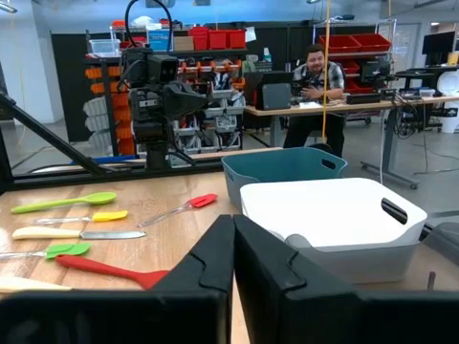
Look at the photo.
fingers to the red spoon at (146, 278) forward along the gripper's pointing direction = 22.0 cm
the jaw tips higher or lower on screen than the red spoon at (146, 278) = higher
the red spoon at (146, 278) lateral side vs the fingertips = left
